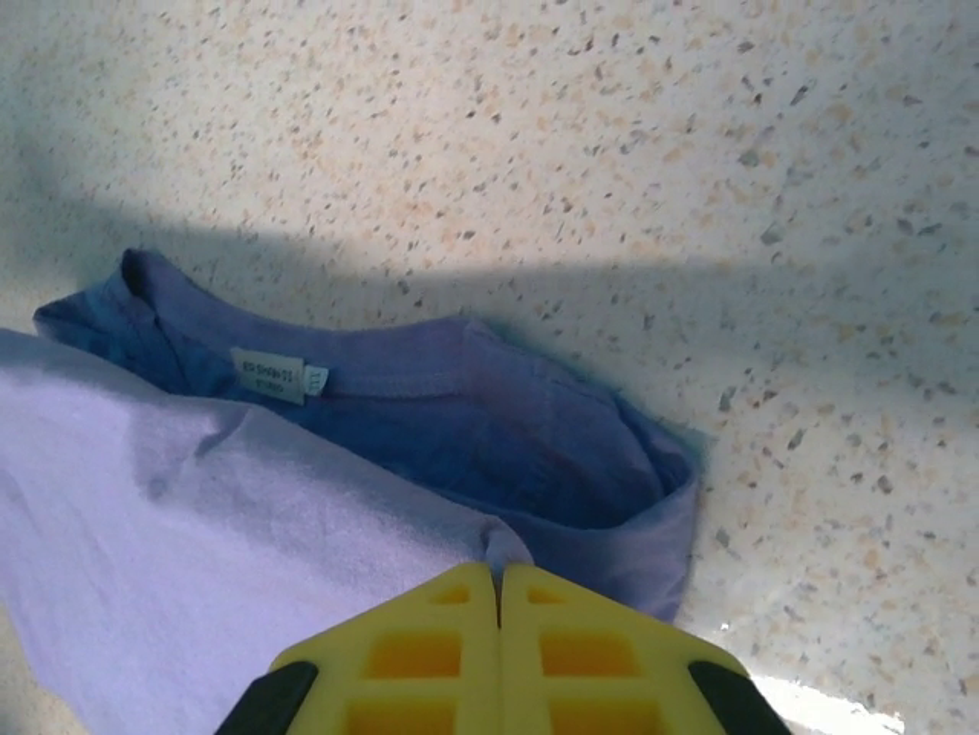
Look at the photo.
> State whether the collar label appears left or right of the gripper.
From the hand's current position, the collar label is to the left.
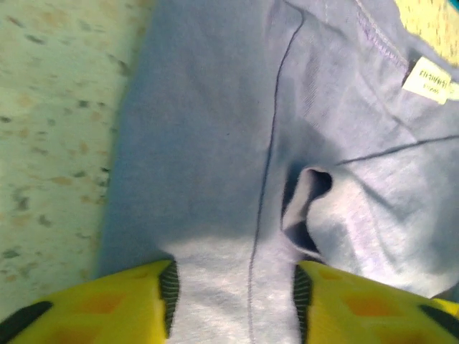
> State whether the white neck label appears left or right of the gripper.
From the hand's current position, the white neck label is to the right.
